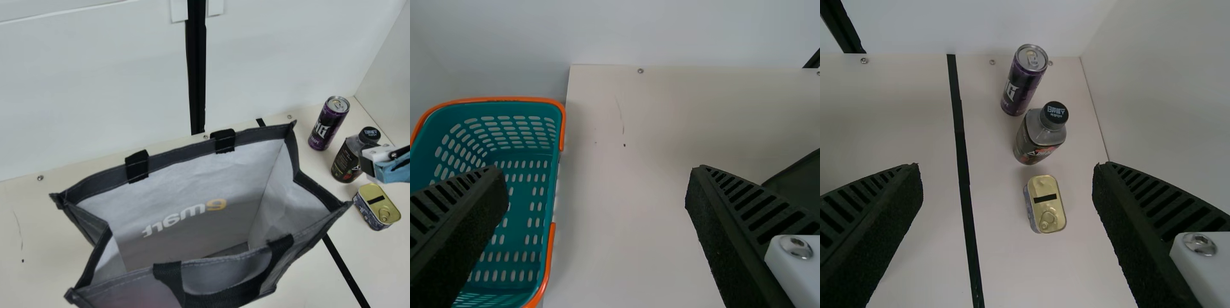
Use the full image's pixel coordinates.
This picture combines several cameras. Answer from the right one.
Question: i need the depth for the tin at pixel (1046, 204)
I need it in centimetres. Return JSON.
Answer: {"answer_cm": 43.9}

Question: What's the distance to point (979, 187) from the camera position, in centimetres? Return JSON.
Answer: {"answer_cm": 46.6}

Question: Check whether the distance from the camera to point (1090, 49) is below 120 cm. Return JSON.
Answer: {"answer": true}

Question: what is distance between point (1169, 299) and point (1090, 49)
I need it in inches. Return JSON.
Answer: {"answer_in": 24.1}

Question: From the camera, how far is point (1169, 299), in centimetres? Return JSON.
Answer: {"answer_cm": 5.6}

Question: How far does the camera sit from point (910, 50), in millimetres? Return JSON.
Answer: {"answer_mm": 517}

